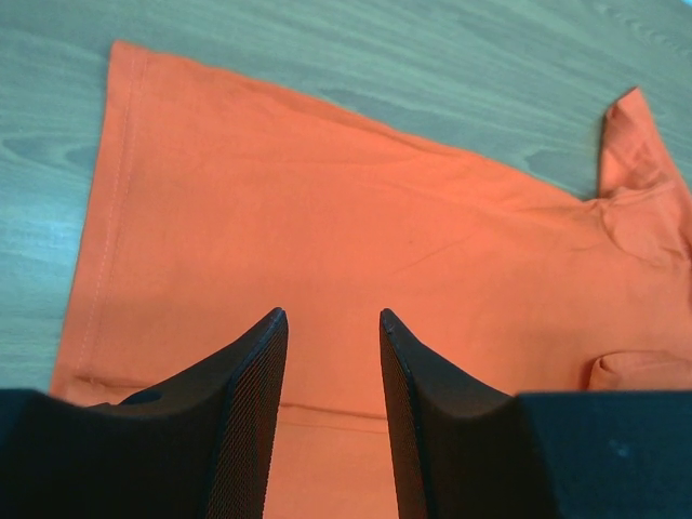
- distance camera to the point at (657,376): 42.8 centimeters
- the point at (225,364) depth (from camera): 9.3 centimeters
- further back: the point at (200,78) or the point at (642,178): the point at (642,178)
- the point at (590,199) depth: 39.8 centimeters
- the point at (657,376) to the point at (642,178) straight line: 20.2 centimeters
- estimated depth of the point at (385,306): 30.4 centimeters
- range the point at (221,342) to the point at (385,306): 11.5 centimeters
